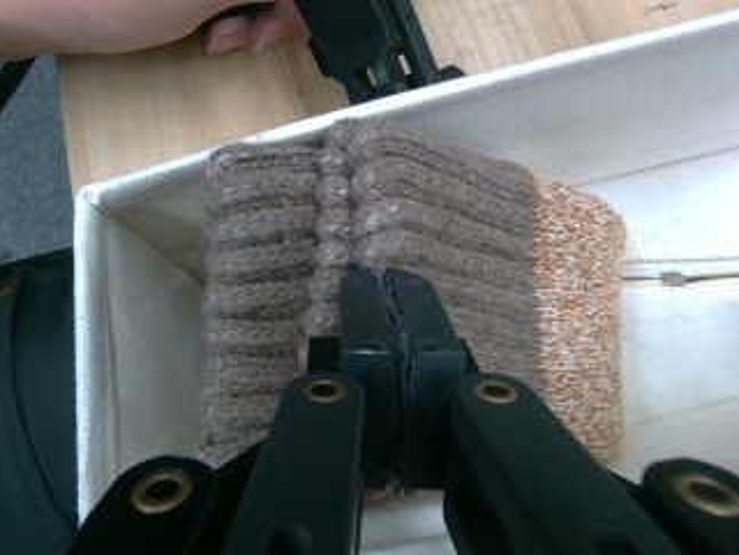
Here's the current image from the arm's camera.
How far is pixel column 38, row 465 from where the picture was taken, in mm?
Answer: 240 millimeters
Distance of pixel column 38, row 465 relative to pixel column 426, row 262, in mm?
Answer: 235 millimeters
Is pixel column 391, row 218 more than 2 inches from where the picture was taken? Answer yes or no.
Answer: yes
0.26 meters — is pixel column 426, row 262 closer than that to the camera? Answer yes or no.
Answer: yes
